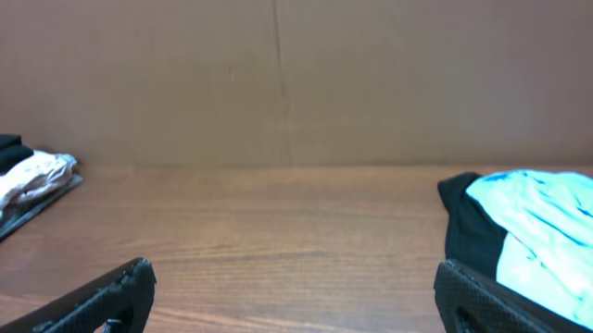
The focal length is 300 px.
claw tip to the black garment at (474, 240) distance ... 45 cm.
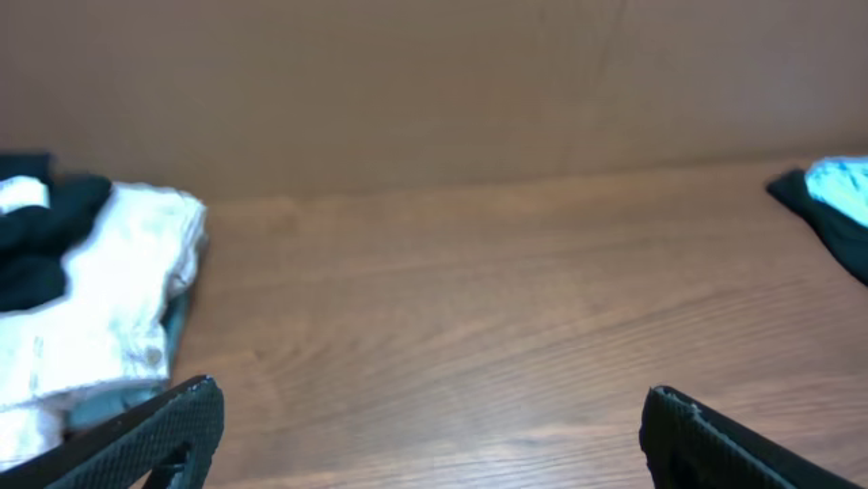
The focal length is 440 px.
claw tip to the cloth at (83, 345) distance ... 36 cm.
